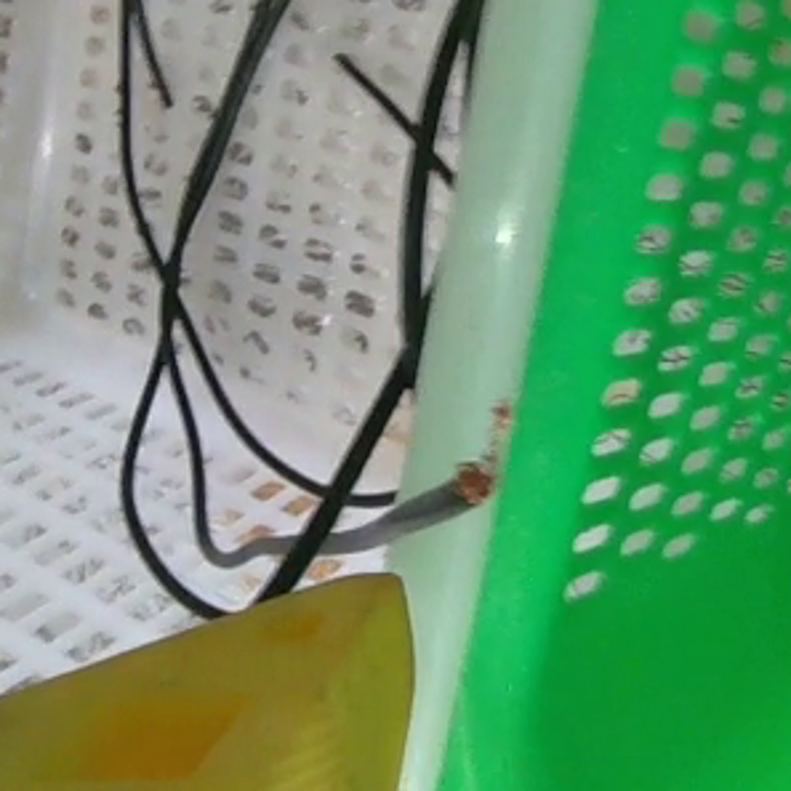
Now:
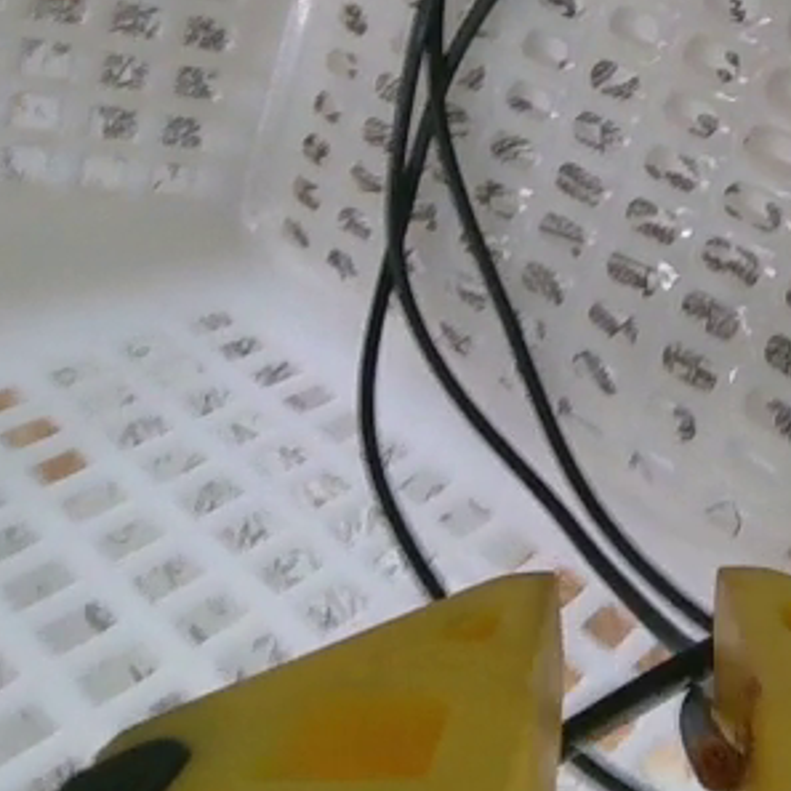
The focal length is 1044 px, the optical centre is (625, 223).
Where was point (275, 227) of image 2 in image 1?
[50, 295]
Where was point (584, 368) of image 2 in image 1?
[252, 342]
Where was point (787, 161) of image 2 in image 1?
[339, 183]
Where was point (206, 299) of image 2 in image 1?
[2, 352]
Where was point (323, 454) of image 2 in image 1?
[84, 429]
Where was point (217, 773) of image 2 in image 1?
on the gripper
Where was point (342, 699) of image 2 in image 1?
on the gripper
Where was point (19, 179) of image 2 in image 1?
out of view
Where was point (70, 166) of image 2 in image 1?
out of view
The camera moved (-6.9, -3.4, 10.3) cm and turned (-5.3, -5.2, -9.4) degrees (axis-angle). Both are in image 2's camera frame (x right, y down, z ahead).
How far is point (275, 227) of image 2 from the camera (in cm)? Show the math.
Same point in image 1: (50, 295)
Lens distortion: small
Corrected for the turn = (50, 295) rotated by (5.3, 5.2, 9.4) degrees = (171, 114)
Disparity in y = 114 − 227 = -113 px
Pixels from centre = 114 − 223 = -109 px
Depth = (focal length × move down − pixels from centre × move ahead) / disparity = (1044 × (-3.4) − (-109) × 10.3) / (-113) = (-3549.6 − (-1122.7)) / (-113) = -2426.9 / (-113) = 21.5 cm
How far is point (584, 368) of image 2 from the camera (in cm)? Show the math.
Same point in image 1: (252, 342)
Lens distortion: small
Corrected for the turn = (252, 342) rotated by (5.3, 5.2, 9.4) degrees = (351, 191)
Disparity in x = 351 − 584 = -233 px
Pixels from centre = 351 − 625 = -274 px
Depth = (focal length × move right − pixels from centre × move ahead) / disparity = (1044 × (-6.9) − (-274) × 10.3) / (-233) = (-7203.6 − (-2822.2)) / (-233) = -4381.4 / (-233) = 18.8 cm
